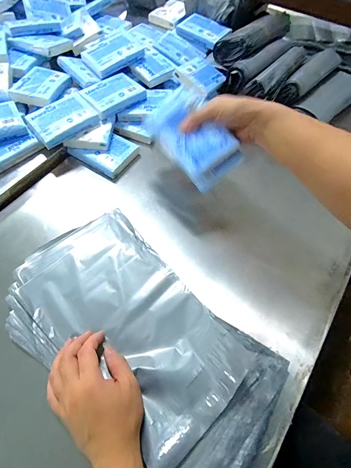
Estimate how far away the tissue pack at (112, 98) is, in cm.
55.5
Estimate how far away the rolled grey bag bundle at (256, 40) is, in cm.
63.2
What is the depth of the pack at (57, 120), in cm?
52.0
